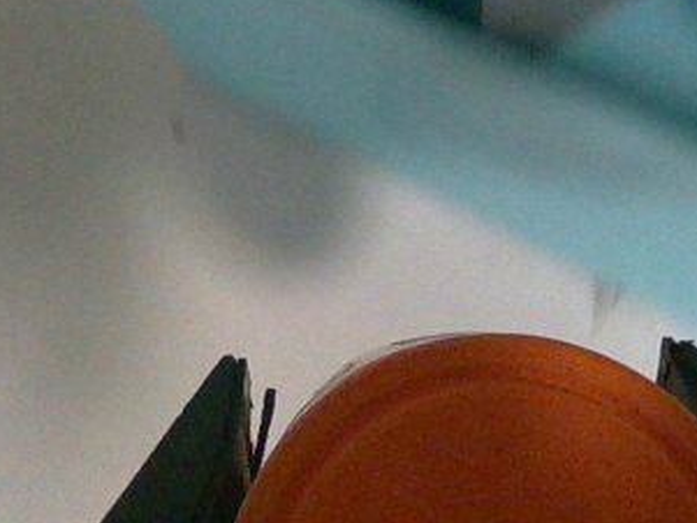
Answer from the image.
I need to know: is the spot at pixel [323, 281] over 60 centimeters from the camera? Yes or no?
no
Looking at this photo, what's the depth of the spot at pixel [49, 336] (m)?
0.272 meters
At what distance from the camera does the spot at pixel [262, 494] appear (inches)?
3.0 inches
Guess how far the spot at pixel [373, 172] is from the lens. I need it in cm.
27.7 centimeters
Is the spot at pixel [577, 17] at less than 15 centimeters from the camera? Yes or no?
no
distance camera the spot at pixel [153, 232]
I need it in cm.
27.9 centimeters
